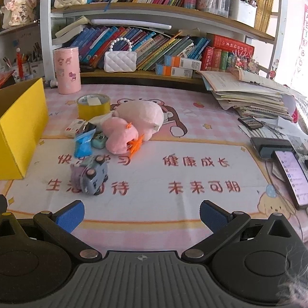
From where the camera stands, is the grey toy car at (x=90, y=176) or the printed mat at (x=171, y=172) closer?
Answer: The grey toy car
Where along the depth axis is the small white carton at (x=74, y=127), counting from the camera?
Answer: 37.3 cm
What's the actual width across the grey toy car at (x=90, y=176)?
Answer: 5.7 cm
